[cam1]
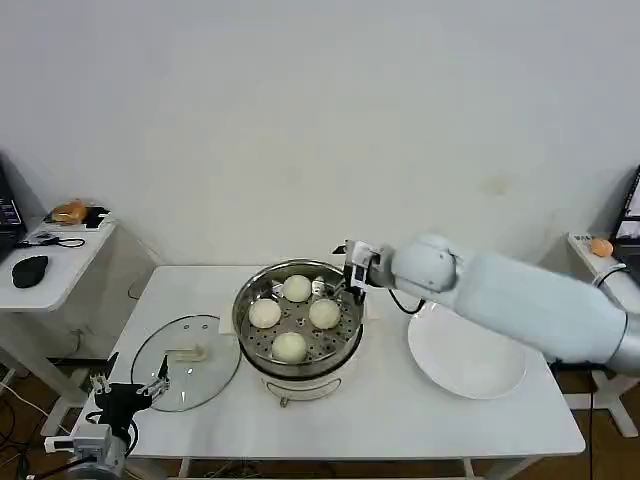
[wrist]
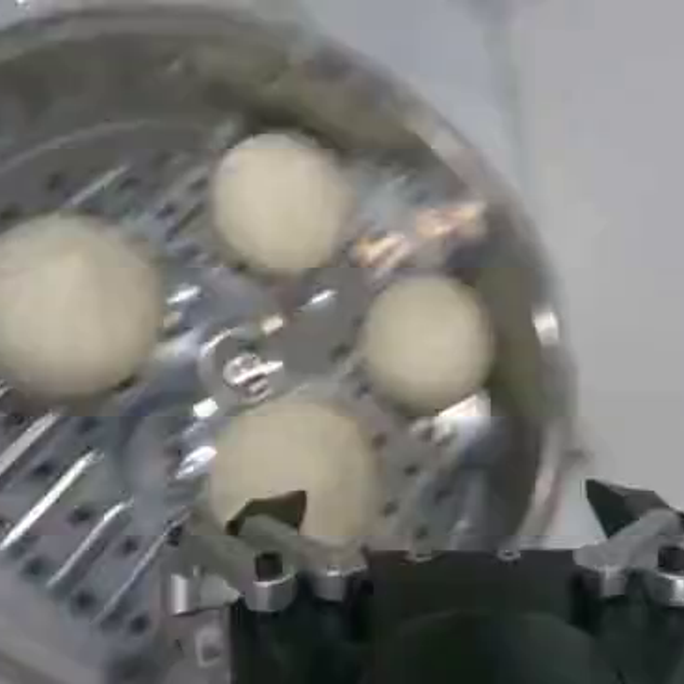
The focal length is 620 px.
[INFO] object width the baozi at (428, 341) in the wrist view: 7 centimetres
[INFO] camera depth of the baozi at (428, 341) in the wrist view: 33 centimetres
